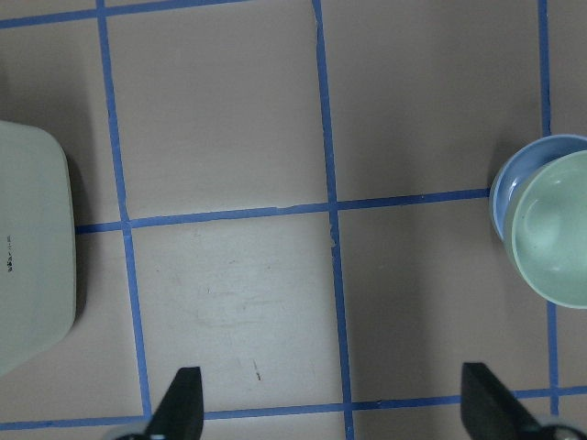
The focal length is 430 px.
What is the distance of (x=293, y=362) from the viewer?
1.640 feet

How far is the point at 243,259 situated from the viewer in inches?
19.35

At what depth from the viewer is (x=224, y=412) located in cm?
50.8

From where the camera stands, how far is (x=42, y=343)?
0.43 meters

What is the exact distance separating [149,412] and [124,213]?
0.24 meters

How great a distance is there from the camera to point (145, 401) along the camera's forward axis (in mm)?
511

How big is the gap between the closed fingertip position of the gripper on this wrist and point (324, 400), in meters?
0.38

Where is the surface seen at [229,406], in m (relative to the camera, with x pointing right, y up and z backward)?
(-0.079, -0.221, -0.507)

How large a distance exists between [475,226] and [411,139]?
12.2 centimetres

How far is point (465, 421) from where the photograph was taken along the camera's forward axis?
0.468 feet

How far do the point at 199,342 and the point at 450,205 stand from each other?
0.33 metres

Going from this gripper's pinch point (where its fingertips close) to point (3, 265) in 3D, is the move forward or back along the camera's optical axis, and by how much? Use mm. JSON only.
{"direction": "forward", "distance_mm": 206}

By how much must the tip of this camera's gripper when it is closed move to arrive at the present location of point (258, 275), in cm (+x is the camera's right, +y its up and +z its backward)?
(-5.6, -0.5, -33.2)

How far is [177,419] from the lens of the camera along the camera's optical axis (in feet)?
0.39

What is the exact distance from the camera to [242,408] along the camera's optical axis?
50.7 centimetres

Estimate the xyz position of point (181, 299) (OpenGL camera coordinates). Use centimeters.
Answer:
(-13.4, -9.1, -49.8)

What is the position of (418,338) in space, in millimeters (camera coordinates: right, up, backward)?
(142, -136, -492)

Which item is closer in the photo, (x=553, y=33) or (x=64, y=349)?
(x=553, y=33)

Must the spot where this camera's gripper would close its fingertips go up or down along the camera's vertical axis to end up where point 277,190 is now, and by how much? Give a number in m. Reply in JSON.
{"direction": "up", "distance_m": 0.093}

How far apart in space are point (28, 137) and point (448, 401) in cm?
53.8

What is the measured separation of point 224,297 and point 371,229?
187 mm

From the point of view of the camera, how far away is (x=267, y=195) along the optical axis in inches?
19.07

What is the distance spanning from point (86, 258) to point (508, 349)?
0.50 meters
